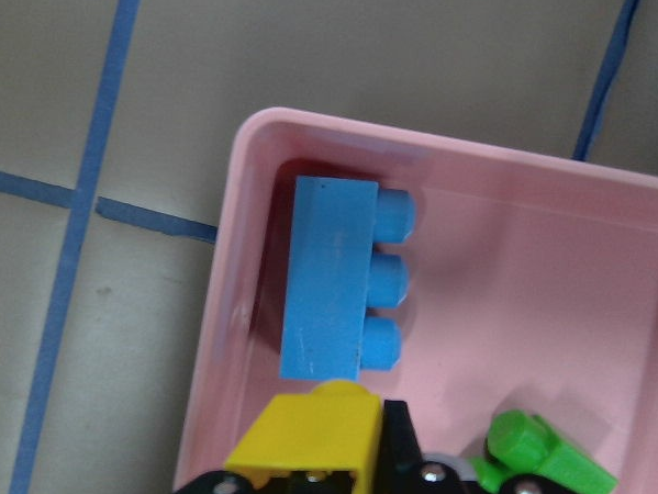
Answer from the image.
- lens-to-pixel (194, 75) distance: 25.8 centimeters.
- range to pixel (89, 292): 26.8 centimeters.
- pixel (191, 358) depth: 27.3 centimeters.
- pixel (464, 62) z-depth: 26.1 centimeters.
